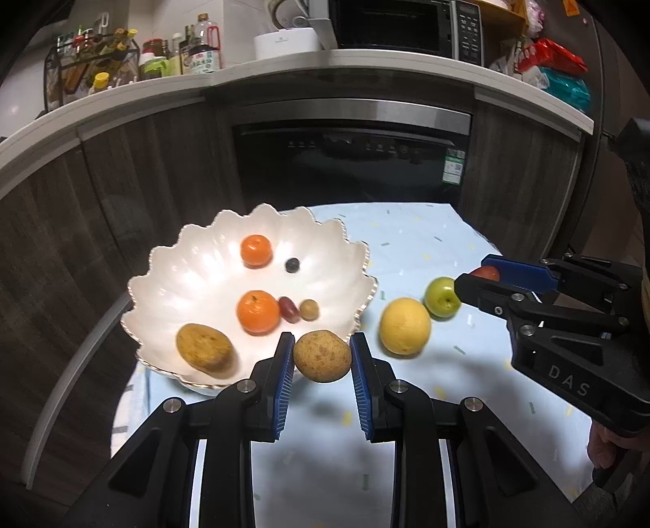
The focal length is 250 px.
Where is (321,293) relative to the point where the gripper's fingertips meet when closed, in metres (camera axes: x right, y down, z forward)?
(0.000, -0.014, 0.174)

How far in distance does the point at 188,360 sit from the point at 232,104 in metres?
0.611

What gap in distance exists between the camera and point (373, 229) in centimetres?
42.6

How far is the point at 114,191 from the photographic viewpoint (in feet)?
1.060

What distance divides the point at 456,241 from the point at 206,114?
65.2 cm

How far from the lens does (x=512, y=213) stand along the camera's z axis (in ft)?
1.567

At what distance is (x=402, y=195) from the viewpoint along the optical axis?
561 millimetres

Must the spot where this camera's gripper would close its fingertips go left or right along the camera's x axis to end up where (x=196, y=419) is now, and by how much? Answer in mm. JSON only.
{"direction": "left", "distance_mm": 40}

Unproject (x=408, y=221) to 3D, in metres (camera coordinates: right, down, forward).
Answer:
(0.164, -0.105, 0.445)

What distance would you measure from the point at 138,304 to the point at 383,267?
1.062ft

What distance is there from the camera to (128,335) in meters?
0.405

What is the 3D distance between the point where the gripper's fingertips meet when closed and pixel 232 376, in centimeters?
13.1

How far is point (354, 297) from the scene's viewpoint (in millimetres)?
257

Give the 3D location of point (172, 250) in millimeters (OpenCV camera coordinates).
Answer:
(-206, -36, 299)

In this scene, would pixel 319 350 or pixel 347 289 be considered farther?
pixel 347 289

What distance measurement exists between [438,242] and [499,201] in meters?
0.275

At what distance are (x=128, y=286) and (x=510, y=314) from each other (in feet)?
1.112

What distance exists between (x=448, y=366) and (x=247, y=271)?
11.12 inches

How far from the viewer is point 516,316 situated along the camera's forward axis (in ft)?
0.286

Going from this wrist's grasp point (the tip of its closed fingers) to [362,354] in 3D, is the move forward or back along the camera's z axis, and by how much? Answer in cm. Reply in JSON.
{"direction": "back", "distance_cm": 3.3}

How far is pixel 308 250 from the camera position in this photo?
34.6cm

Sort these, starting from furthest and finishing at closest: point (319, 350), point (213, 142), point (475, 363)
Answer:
point (213, 142) > point (475, 363) > point (319, 350)

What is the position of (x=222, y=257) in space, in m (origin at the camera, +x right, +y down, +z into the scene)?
(-0.145, -0.028, 0.345)

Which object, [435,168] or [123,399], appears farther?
[435,168]

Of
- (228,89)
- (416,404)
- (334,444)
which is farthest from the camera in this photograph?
(228,89)

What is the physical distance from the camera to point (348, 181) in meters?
0.579
